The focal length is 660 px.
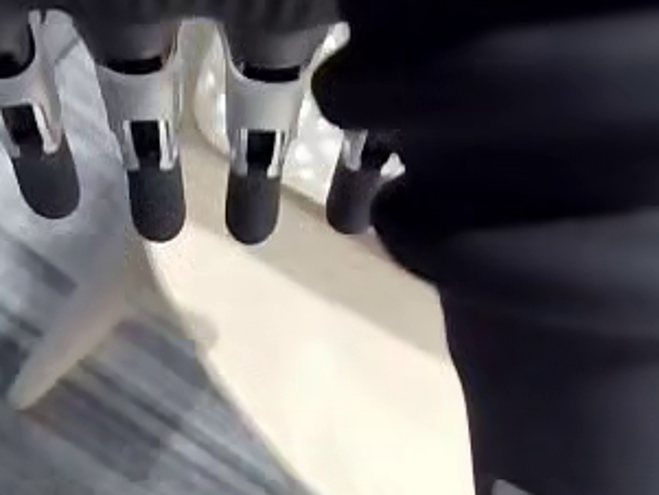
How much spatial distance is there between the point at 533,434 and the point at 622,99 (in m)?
0.029

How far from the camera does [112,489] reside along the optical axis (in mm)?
527

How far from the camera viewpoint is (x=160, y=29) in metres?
0.106

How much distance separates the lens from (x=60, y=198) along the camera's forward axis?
5.71 inches

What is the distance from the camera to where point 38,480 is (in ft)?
1.661

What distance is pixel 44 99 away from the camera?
0.119 metres

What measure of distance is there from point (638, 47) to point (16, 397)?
22.03 inches

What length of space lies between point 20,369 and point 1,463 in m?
0.077

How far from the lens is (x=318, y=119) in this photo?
0.183 metres

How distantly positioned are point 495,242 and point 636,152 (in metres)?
0.014

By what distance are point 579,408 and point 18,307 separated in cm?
57.0

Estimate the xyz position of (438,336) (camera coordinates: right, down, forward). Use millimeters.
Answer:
(32, 27, 198)

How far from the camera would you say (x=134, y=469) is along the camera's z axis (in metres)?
0.541

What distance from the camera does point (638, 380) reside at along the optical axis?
0.161 feet

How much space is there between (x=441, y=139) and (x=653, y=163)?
1.6 centimetres

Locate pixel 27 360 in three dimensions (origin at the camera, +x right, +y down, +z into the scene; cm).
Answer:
(-25.0, 9.3, 52.3)

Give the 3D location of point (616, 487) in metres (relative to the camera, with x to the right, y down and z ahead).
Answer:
(0.023, 0.019, 0.053)

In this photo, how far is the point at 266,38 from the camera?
9.3 cm
